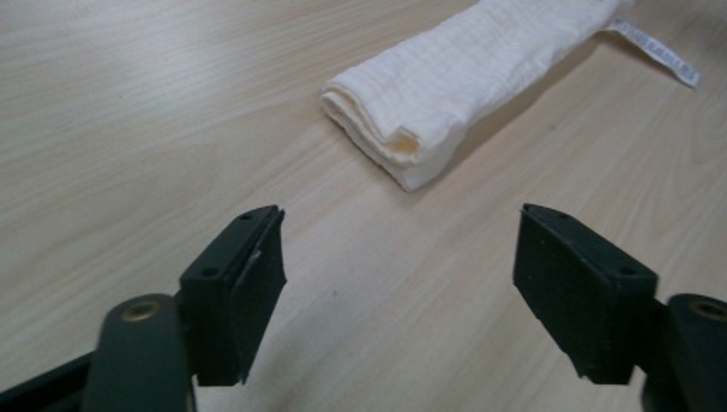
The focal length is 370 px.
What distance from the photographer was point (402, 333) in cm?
14.9

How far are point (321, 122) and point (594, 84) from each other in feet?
0.671

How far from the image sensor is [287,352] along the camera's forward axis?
13.9 cm

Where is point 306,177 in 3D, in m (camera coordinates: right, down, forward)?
(-0.028, -0.014, 0.181)

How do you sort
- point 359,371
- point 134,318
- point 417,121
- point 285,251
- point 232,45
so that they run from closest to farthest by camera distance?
1. point 134,318
2. point 359,371
3. point 285,251
4. point 417,121
5. point 232,45

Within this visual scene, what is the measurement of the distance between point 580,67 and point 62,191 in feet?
1.077

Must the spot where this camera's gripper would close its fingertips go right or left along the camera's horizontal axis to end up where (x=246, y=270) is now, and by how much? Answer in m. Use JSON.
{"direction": "left", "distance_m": 0.033}

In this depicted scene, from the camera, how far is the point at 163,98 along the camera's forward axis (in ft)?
0.632

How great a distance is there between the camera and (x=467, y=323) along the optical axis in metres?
0.156

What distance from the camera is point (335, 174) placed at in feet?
0.609

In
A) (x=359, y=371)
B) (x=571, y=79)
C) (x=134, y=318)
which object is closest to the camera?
(x=134, y=318)

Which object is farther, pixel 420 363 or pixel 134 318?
pixel 420 363

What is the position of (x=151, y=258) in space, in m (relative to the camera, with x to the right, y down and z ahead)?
(-0.085, 0.021, 0.148)

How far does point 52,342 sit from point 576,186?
0.249 m

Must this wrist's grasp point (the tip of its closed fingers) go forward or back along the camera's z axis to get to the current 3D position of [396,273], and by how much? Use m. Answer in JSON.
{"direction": "forward", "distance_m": 0.049}

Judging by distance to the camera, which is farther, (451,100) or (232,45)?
(232,45)

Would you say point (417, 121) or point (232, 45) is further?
point (232, 45)

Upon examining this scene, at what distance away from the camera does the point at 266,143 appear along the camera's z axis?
0.189m

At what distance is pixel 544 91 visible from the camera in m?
0.253

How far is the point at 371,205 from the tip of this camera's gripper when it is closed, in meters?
0.067

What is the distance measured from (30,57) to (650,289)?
0.898ft

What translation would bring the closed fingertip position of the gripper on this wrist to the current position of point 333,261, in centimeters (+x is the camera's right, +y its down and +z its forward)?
(-2.3, 1.6, 4.7)

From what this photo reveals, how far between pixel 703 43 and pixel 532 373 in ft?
1.201

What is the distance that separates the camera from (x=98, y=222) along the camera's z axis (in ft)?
0.500

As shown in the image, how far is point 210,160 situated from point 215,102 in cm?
4.0

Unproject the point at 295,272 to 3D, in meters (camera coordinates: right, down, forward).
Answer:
(-0.028, 0.027, 0.156)

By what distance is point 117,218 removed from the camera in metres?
0.155
